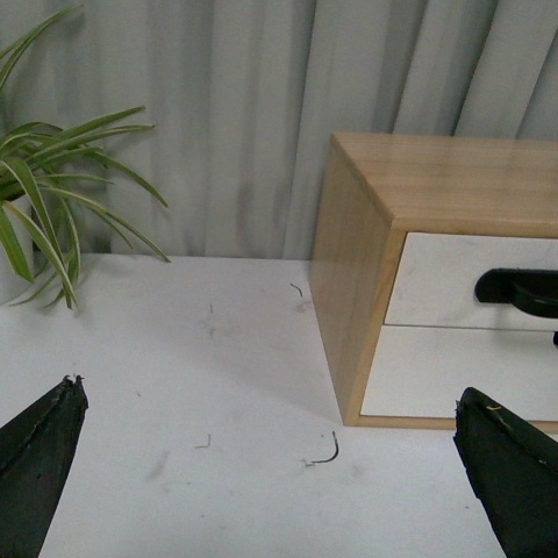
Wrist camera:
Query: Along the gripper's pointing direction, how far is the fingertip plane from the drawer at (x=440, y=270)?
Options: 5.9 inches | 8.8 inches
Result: 8.8 inches
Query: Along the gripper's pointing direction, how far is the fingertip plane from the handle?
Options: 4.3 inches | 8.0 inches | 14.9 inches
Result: 8.0 inches
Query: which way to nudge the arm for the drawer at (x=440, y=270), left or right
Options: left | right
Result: right
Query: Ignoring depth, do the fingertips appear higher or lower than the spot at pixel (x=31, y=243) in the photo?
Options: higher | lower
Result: lower
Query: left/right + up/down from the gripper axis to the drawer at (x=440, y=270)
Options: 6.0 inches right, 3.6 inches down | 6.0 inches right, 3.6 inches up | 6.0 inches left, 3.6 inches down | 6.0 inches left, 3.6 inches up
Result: 6.0 inches right, 3.6 inches down
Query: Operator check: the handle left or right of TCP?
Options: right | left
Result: right
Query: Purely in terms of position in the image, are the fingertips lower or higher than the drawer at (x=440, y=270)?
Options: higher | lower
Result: lower
